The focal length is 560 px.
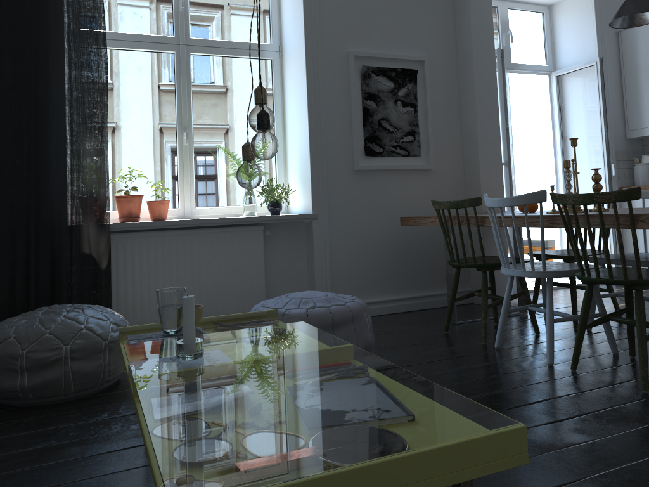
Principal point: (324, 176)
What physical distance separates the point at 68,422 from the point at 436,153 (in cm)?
314

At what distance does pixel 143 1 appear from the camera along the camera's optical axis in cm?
410

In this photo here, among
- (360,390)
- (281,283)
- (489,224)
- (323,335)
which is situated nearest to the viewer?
(489,224)

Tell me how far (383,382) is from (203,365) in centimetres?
263

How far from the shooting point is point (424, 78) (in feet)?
14.4

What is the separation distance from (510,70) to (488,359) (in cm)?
338

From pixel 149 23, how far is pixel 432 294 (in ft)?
9.63

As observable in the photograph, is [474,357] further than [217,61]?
No

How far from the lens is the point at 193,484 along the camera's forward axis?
8978 mm

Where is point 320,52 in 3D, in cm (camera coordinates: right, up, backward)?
(-3, 91, -406)

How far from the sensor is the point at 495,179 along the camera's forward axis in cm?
438

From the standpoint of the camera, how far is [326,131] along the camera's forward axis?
13.3ft

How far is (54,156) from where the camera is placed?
321 centimetres

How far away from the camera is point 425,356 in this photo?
2922mm

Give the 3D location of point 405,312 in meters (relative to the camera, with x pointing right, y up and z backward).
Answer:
(0.61, -1.01, -4.16)

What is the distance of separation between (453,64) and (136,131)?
253 centimetres

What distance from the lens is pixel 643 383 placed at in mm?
2252

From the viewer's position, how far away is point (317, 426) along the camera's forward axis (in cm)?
859

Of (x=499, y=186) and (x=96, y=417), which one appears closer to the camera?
(x=96, y=417)

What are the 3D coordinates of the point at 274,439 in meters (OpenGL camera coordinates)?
(-0.79, -4.13, -8.79)

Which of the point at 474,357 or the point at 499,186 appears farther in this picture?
the point at 499,186

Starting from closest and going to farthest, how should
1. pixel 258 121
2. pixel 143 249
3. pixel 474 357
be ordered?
1. pixel 258 121
2. pixel 474 357
3. pixel 143 249

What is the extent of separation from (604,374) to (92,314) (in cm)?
237
